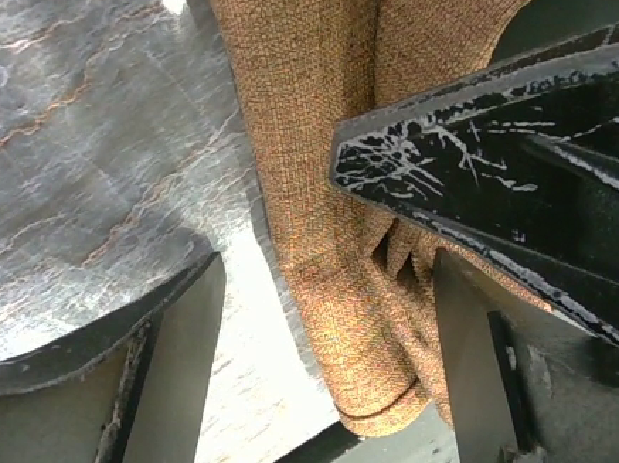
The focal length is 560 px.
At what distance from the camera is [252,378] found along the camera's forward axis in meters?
0.19

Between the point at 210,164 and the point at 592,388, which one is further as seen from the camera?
the point at 210,164

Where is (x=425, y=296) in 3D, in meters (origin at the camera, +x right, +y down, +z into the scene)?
(0.033, 0.019, 0.160)

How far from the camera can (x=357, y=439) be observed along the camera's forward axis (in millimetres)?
241

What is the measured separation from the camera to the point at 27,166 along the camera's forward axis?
0.383ft

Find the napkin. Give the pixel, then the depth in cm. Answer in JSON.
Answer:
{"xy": [296, 67], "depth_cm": 11.8}

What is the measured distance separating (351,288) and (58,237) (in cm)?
7.9

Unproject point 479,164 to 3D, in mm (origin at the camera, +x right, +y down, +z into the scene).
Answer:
(27, -11, 87)

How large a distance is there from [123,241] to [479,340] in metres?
0.09

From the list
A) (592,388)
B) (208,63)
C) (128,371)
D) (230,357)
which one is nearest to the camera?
(592,388)

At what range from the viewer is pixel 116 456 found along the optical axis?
0.08 meters

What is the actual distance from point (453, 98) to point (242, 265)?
0.303 ft

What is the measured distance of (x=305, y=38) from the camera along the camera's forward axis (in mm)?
115

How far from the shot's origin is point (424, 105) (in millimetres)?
87

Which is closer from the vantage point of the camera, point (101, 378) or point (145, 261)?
point (101, 378)

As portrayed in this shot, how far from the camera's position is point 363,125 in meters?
0.10

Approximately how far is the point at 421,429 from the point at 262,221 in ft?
0.52

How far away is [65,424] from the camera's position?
6.7 cm
